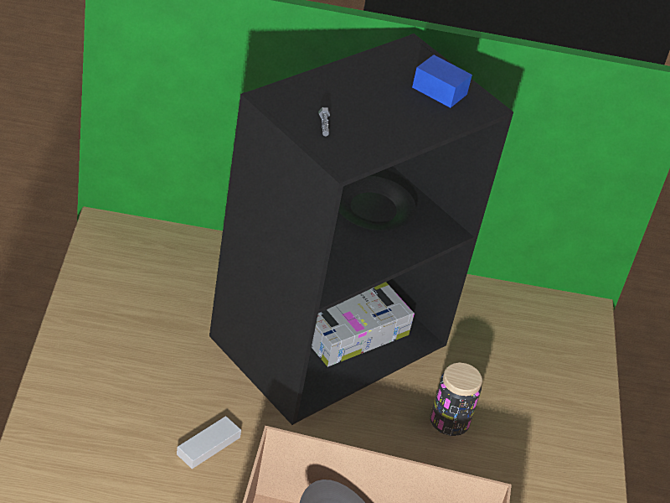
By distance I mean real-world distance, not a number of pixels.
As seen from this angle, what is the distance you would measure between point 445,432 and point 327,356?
0.835ft

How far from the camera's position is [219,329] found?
2.61 m

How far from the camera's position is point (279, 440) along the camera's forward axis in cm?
229.9

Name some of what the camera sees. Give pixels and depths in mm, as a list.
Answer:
- block (441,80): 2322 mm

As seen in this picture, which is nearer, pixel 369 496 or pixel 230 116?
pixel 369 496

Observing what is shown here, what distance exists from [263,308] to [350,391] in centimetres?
25.0

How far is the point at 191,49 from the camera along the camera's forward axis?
2.59 metres

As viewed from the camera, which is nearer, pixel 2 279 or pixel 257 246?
pixel 257 246

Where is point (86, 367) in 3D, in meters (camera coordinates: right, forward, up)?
(-0.439, 2.550, -0.205)

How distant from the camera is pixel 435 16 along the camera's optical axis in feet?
12.12

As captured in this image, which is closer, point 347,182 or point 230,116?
point 347,182

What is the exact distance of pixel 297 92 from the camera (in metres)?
2.31

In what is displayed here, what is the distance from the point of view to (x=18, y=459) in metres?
2.38

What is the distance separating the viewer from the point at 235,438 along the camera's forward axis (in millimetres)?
2471

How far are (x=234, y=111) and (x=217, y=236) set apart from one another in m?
0.30

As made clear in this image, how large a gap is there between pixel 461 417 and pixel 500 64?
62.6 cm

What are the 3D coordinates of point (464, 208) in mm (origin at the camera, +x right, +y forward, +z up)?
(227, 2526, 76)

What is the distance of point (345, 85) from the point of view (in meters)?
2.34
